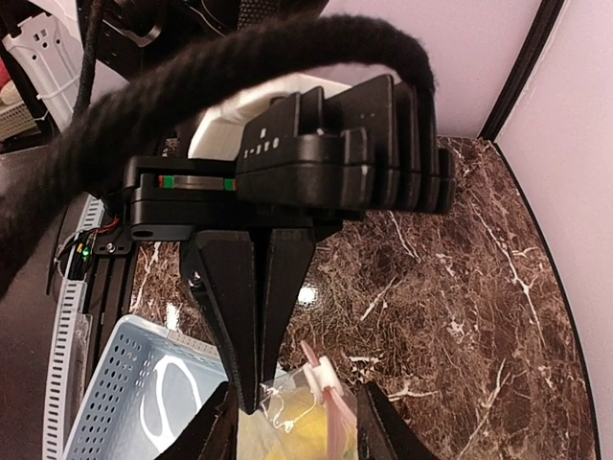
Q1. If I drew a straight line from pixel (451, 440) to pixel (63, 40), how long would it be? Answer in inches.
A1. 26.8 inches.

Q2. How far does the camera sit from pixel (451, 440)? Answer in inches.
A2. 13.0 inches.

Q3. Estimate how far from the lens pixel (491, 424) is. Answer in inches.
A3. 13.3 inches.

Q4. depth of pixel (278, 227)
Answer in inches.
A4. 4.9 inches.

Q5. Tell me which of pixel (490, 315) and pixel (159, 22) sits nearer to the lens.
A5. Pixel (159, 22).

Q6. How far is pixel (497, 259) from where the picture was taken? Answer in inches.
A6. 18.8 inches.

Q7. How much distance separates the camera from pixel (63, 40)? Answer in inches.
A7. 10.5 inches.

